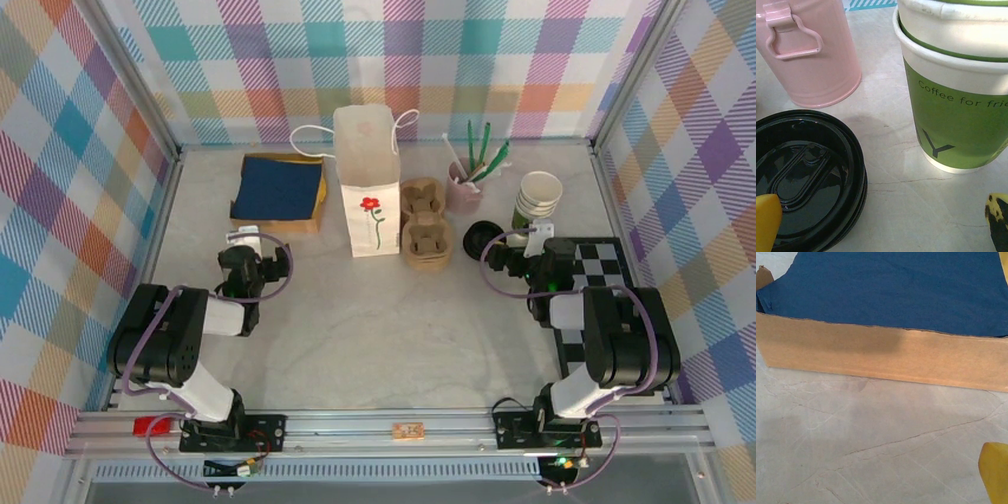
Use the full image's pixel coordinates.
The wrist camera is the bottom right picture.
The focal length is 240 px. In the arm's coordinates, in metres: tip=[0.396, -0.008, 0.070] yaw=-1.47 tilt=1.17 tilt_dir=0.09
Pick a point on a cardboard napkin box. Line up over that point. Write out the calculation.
Cardboard napkin box: at (898, 351)
Where the gripper would land: (857, 490)
Error right in the picture ≈ 0.024 m
Error up in the picture ≈ 0.070 m
Picture right, in the arm's axes = (cos(yaw), sin(yaw)) = (cos(-1.47), sin(-1.47)) = (0.101, -0.995)
Picture up, in the arm's axes = (-sin(yaw), cos(yaw)) = (0.995, 0.101)
Move = error right * picture right + error up * picture up = 0.024 * (0.101, -0.995) + 0.070 * (0.995, 0.101) = (0.072, -0.017) m
New position = tip + move = (0.396, -0.008) + (0.072, -0.017) = (0.468, -0.025) m
Distance to move = sqrt(0.072^2 + (-0.017)^2) = 0.074 m
Lined up already (within 0.02 m)? 0.074 >= 0.02, so no
